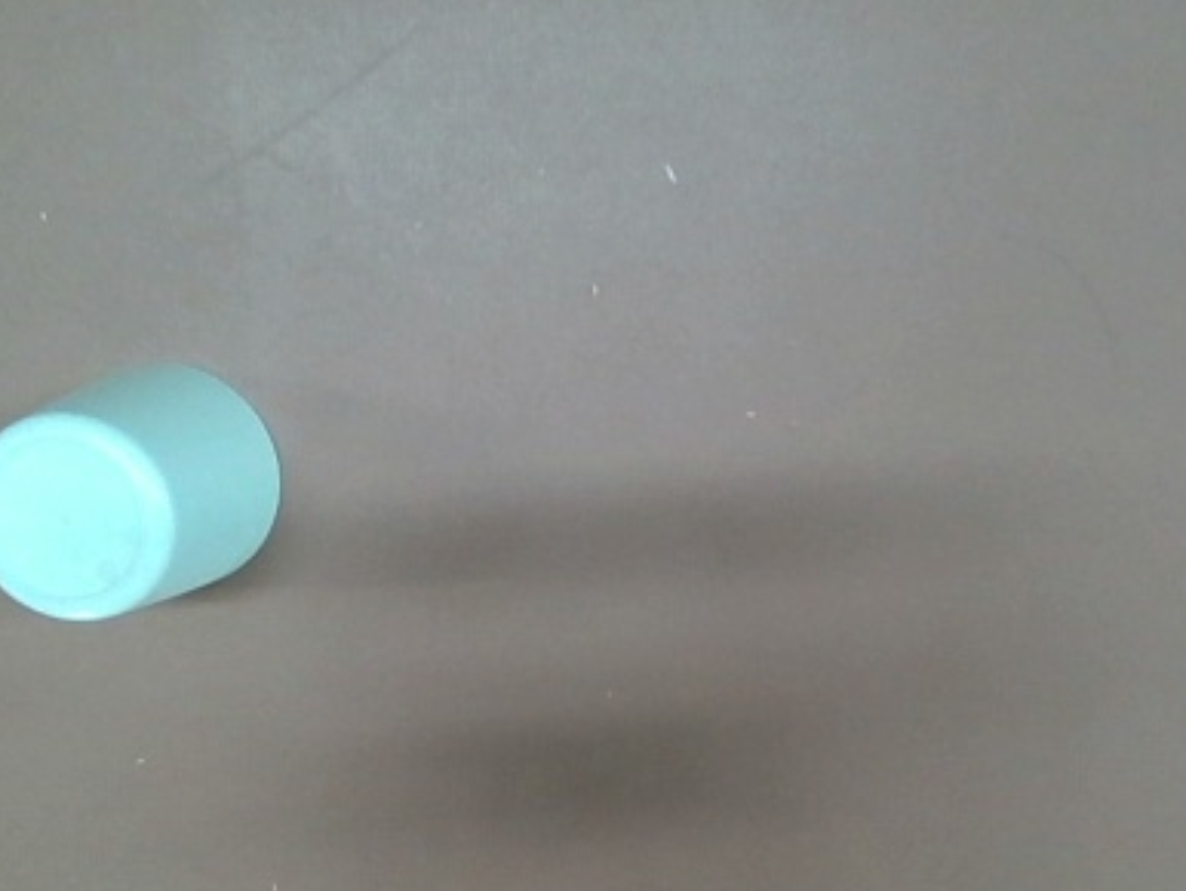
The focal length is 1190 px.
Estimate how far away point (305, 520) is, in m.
0.400
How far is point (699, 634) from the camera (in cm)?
41.2
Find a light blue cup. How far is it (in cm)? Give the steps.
Pixel: (121, 499)
Endpoints: (78, 390), (166, 596)
Span in the image = √((166 - 78)² + (596 - 390)²) = 224 px
Real span ≈ 6.2 cm
Distance = focal length · real span / span in the image = 1190 · 6.2 / 224 = 32.9 cm
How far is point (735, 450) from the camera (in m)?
0.395
